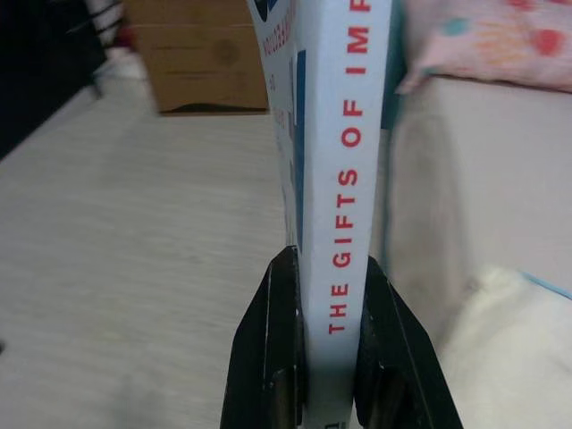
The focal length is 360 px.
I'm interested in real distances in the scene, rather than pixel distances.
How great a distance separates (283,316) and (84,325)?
910 mm

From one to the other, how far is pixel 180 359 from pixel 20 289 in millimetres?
440

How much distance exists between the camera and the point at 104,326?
0.820m

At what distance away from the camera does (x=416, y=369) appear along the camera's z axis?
0.203 ft

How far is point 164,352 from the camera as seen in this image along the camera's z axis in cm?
78.8

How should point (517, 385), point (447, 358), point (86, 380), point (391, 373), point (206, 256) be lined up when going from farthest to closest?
point (206, 256) → point (86, 380) → point (447, 358) → point (517, 385) → point (391, 373)

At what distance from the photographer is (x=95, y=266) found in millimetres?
914

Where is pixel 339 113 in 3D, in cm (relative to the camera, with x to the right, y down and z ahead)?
(0.8, -1.6, 5.9)

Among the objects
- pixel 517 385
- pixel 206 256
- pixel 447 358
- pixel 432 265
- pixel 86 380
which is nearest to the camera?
pixel 517 385

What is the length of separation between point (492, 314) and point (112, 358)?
2.457 ft

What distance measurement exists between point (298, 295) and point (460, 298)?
427mm

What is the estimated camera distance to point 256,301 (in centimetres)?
7.3

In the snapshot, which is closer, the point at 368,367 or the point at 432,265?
the point at 368,367

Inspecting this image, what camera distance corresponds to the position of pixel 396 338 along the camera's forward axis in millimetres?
66

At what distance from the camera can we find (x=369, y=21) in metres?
0.057

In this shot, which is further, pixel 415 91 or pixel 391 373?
pixel 415 91

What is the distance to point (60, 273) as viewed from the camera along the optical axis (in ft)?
2.948

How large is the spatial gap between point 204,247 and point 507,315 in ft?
2.470

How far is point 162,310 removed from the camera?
0.842 metres

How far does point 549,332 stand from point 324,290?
0.341 metres

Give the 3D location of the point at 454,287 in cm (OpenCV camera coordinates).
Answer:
(21.2, 9.5, 46.2)

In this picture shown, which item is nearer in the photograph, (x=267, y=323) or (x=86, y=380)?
(x=267, y=323)

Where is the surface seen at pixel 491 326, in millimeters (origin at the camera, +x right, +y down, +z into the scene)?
(192, 107, 342)
